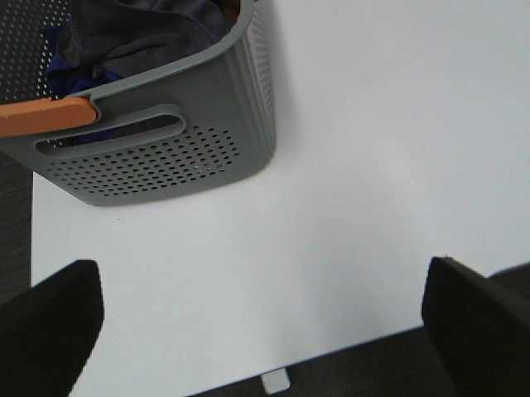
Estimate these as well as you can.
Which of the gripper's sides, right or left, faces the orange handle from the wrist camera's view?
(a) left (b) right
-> a
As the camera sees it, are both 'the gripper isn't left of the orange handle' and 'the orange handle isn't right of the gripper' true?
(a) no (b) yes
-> b
